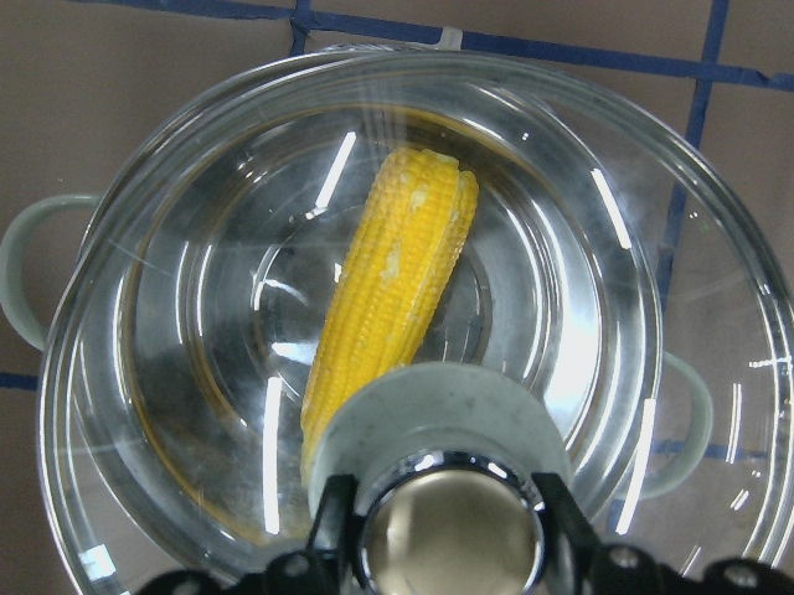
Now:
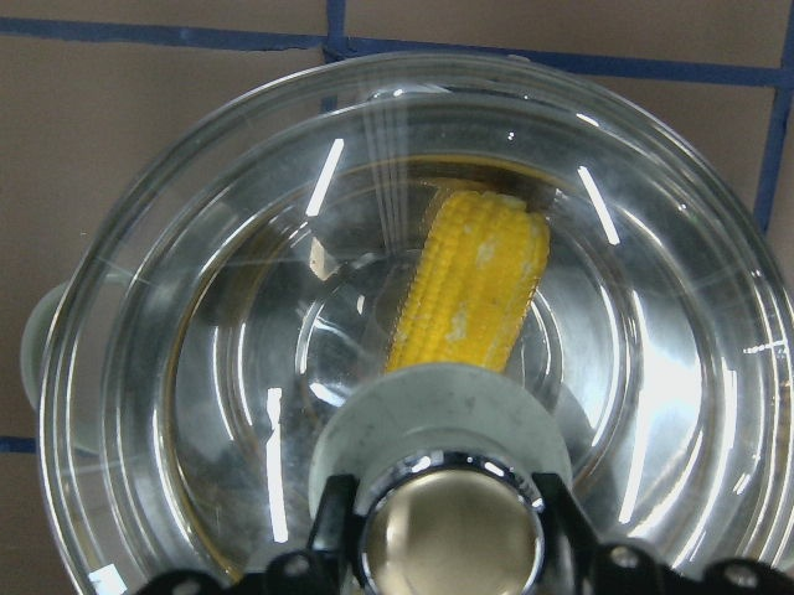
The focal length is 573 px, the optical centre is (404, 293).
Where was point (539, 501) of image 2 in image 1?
moved
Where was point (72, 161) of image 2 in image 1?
[53, 112]
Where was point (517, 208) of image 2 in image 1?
[450, 164]
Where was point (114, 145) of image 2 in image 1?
[93, 99]
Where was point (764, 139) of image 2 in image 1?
[685, 125]
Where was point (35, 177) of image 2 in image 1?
[17, 125]
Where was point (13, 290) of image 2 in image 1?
out of view
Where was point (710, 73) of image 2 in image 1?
[638, 63]
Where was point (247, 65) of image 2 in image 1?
[220, 31]
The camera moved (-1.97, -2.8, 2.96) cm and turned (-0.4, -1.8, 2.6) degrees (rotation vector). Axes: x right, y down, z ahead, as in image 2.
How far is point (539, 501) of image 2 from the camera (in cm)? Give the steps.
Same point in image 1: it moved, so can't triangulate
Depth by eye ≈ 13.3 cm
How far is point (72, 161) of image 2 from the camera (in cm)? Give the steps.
Same point in image 1: (53, 112)
Lens distortion: small
Without the rotation = (53, 112) rotated by (0.4, 1.8, -2.6) degrees = (69, 126)
Shift in y = 126 − 161 = -35 px
Pixels from centre = 126 − 293 = -167 px
Depth = (focal length × move down − pixels from centre × move ahead) ÷ shift = (573 × (-2.8) − (-167) × 2.96) ÷ (-35) = (-1604.4 − (-494.32)) ÷ (-35) = -1110.08 ÷ (-35) = 31.7 cm
